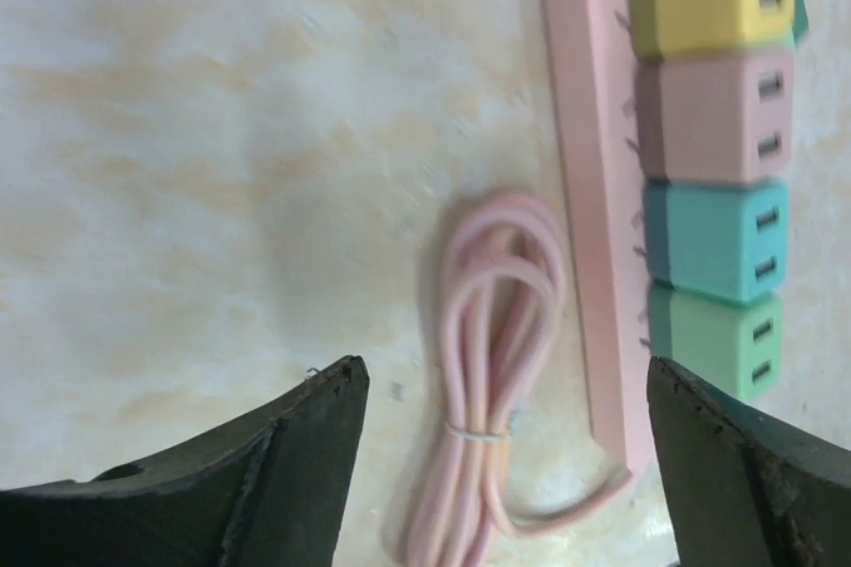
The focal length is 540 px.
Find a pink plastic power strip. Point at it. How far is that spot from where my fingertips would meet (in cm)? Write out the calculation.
Where the fingertips would meet: at (505, 371), depth ≈ 14.9 cm
Pink plastic power strip: at (591, 50), depth ≈ 18.2 cm
Ahead = object depth - fingertip depth = 18.2 - 14.9 = 3.3 cm
Right of the fingertips ≈ 2.9 cm
Down from the fingertips ≈ -10.4 cm
Total distance = √(ahead² + right² + down²) = √(3.3² + 2.9² + (-10.4)²) = 11.3 cm
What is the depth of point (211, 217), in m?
0.16
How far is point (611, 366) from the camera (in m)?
0.23
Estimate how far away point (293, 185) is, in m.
0.17
